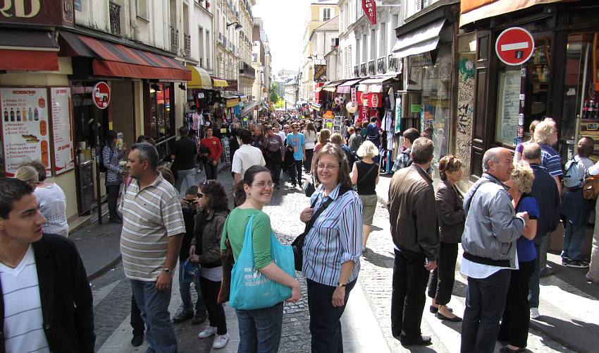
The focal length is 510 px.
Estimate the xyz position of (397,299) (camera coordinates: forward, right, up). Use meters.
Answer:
(4.79, 0.93, -1.17)

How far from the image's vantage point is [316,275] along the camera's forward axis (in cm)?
364

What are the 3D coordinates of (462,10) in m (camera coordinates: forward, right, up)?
(9.51, 3.07, 3.11)

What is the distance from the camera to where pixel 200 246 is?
468 centimetres

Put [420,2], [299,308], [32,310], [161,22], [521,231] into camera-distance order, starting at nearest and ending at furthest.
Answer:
1. [32,310]
2. [521,231]
3. [299,308]
4. [420,2]
5. [161,22]

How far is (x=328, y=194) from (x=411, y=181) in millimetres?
1098

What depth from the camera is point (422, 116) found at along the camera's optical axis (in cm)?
1407

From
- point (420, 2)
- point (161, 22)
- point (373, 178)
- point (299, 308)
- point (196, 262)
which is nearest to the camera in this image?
point (196, 262)

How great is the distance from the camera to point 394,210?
468 cm

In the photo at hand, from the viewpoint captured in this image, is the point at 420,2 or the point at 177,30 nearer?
the point at 420,2

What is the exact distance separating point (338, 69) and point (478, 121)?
27801 mm

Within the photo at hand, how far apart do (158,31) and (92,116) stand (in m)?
5.61

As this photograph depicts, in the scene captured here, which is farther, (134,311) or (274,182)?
(274,182)

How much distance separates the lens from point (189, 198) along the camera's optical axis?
5.03 m

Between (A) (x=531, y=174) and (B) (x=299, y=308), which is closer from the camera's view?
(A) (x=531, y=174)

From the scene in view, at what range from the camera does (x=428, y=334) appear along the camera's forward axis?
197 inches

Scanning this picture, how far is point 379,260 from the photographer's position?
7336mm

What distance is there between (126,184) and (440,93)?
8660 millimetres

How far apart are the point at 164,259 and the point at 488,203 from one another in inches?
102

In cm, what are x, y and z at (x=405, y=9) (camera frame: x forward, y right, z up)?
(1608, 338, 531)

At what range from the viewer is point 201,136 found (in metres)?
21.6

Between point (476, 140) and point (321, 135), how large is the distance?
3126 millimetres

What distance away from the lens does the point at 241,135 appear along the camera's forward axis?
8.80 metres
